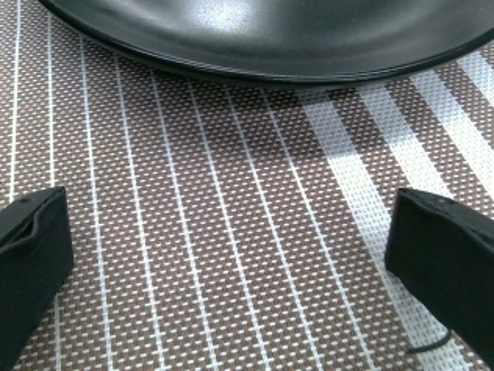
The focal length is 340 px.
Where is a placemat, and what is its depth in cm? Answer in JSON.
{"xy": [232, 182], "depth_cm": 10.9}
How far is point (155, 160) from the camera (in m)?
0.112
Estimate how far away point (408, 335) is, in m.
0.088
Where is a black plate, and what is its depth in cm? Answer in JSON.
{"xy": [291, 39], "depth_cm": 13.0}
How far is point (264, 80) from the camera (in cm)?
9.4
